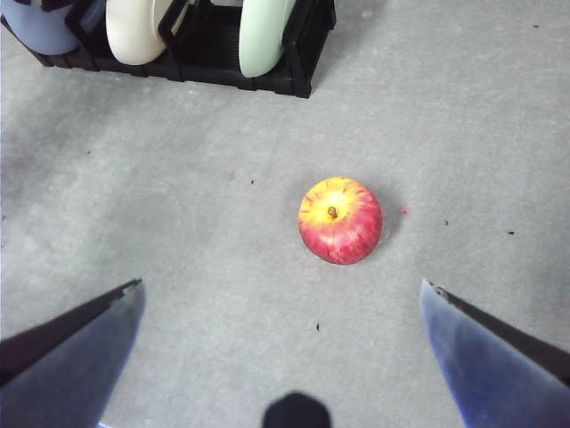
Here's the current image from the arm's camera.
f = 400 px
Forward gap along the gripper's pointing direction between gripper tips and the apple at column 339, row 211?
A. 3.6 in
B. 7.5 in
B

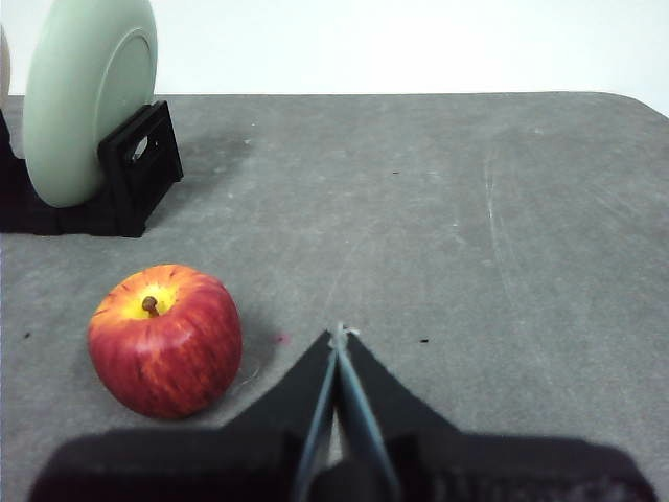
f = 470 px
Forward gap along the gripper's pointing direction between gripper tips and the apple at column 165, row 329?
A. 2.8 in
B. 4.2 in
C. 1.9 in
A

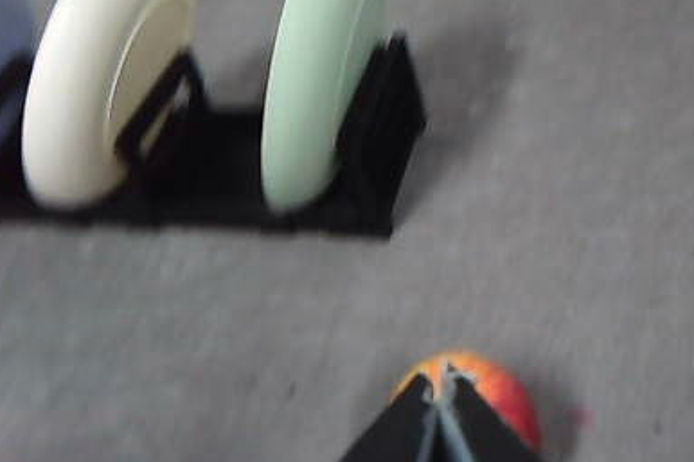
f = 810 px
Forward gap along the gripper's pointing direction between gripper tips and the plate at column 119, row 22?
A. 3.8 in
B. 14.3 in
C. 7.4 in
B

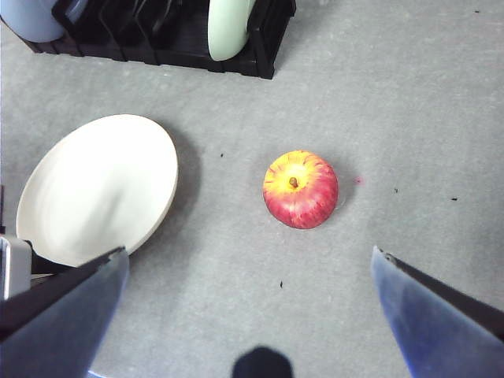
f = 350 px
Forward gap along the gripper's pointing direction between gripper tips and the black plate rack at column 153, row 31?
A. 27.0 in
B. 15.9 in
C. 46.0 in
B

